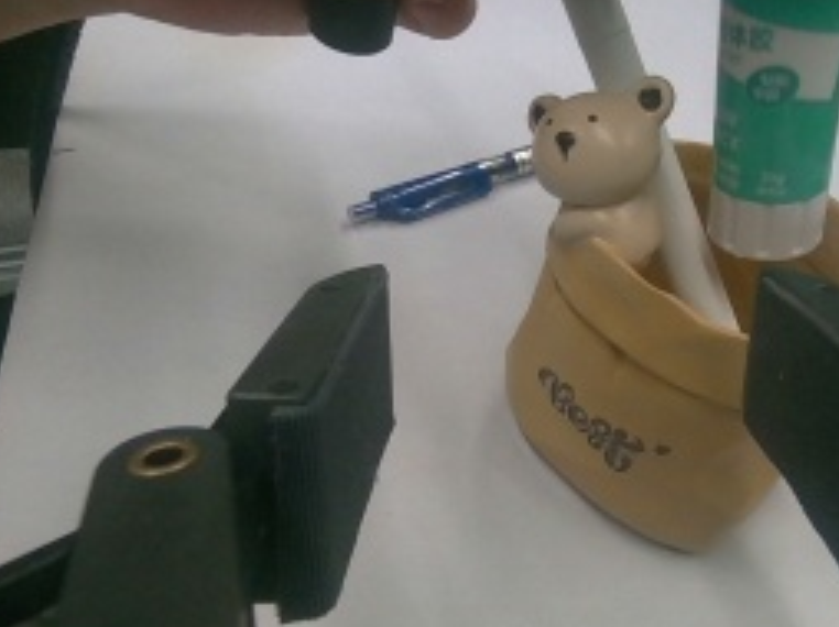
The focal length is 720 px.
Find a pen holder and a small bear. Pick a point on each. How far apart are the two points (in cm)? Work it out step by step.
Pen holder: at (625, 371), depth ≈ 15.7 cm
Small bear: at (596, 130), depth ≈ 14.4 cm
Difference in the image plane ≈ 5.1 cm
Depth difference = 15.7 - 14.4 = 1.3 cm
Straight-line distance = √(difference in the image plane² + depth difference²) = √(5.1² + 1.3²) = 5.3 cm
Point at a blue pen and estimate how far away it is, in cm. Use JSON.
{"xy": [444, 189], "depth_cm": 28.8}
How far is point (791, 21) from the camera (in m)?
0.13
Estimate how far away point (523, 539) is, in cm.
18.3
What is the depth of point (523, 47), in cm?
42.0
